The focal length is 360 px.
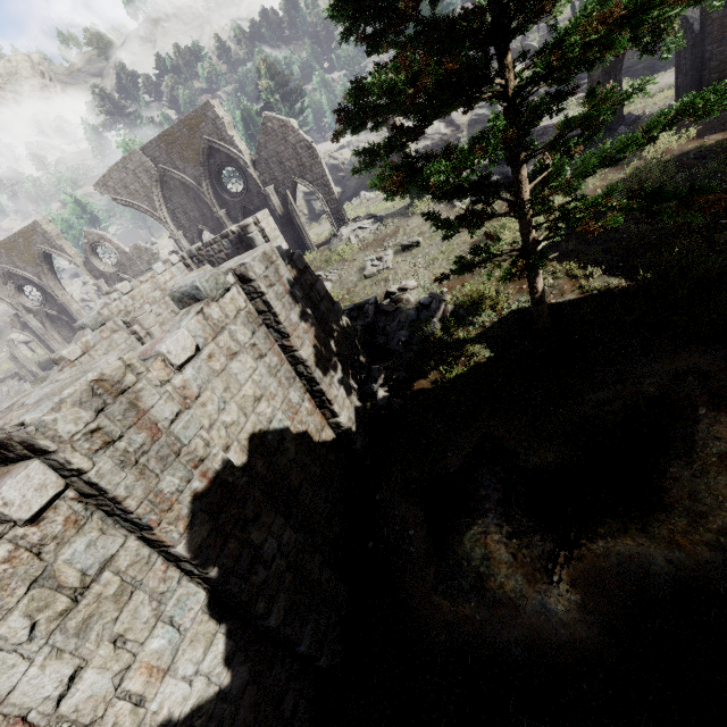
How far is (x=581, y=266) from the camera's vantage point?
10906 mm

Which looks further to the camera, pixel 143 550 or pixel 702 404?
pixel 702 404

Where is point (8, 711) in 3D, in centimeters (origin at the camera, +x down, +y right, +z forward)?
(283, -289, 296)

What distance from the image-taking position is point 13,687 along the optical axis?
3012mm

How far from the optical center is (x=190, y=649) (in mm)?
4438

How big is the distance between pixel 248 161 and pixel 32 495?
22.6m

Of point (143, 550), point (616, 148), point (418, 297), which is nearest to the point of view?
point (143, 550)

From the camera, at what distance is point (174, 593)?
14.5 ft

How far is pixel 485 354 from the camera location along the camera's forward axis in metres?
10.4

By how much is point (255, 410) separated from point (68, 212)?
70966mm

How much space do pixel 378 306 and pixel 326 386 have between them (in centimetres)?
620

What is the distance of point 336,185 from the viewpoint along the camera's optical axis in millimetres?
35312

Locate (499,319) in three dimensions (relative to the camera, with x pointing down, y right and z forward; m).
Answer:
(-1.33, 4.12, 11.04)

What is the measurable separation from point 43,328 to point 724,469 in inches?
1601

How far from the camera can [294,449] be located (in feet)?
24.1

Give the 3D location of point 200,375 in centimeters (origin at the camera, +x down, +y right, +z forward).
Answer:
(18, -249, 555)

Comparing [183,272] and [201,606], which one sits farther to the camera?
[183,272]

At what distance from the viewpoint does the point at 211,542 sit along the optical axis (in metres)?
4.59

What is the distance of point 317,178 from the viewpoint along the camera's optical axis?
21.1 metres

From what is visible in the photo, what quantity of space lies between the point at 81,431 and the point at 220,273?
3.68 metres

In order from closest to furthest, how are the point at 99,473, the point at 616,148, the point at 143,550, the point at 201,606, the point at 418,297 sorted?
1. the point at 99,473
2. the point at 143,550
3. the point at 201,606
4. the point at 616,148
5. the point at 418,297

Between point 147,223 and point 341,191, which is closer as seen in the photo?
point 341,191

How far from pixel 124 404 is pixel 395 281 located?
515 inches
